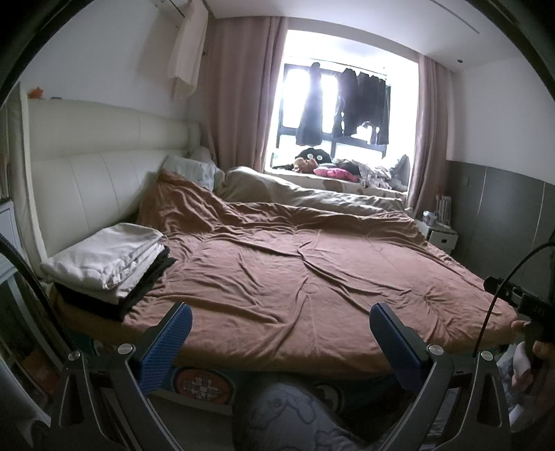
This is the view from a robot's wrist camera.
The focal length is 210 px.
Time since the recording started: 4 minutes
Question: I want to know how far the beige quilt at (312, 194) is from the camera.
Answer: 143.4 centimeters

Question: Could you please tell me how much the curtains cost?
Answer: I'm sorry, but the price of the curtains can't be told from a photo.

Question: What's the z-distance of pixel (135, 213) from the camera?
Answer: 98.6 centimeters

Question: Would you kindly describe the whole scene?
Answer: This is a bedroom seen through a wide-angle lens, with a large bed in the middle and a bright window behind it. Dark clothes hang in front of the window, and a pile of assorted items sits below them. Two blue gripper fingers reach in at the bottom, and part of a person's hand shows at the right edge.

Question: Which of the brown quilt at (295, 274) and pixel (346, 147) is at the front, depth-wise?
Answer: The brown quilt at (295, 274)

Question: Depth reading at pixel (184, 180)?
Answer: 111.0 centimeters

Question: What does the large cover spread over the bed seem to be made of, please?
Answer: It seems to be woven fabric.

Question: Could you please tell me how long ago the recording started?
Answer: 4 minutes ago.

